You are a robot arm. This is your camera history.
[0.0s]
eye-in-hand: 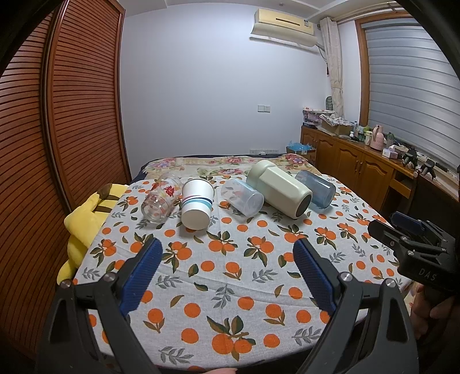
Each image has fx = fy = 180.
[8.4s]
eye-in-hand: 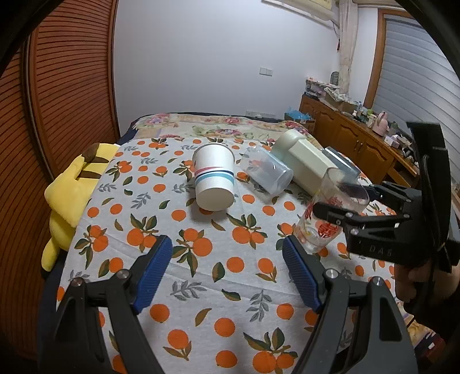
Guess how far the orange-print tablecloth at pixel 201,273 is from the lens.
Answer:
180 mm
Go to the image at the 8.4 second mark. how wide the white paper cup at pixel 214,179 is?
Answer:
57 mm
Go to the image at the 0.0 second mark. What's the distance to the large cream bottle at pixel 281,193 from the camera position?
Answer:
338 mm
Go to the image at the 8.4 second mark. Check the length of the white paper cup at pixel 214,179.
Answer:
106 mm
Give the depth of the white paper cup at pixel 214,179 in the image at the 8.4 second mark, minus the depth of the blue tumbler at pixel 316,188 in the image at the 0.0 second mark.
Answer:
-153 mm
